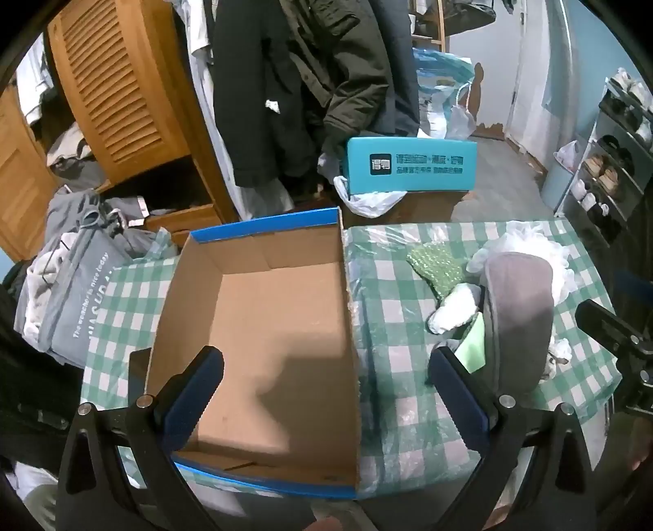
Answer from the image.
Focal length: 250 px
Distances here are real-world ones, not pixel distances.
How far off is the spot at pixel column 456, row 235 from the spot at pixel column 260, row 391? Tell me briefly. It's about 0.399 meters.
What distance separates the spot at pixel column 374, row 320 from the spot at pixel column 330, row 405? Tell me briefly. roughly 0.125 meters
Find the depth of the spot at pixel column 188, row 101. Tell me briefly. I'd say 0.512 meters.
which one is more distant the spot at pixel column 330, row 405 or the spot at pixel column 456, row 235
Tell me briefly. That's the spot at pixel column 456, row 235.
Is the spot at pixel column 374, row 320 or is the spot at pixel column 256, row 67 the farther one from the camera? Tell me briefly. Farther: the spot at pixel column 256, row 67
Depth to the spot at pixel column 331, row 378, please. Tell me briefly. The depth is 0.297 meters.
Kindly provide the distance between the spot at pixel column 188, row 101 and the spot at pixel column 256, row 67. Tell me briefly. Estimated: 0.279 meters.
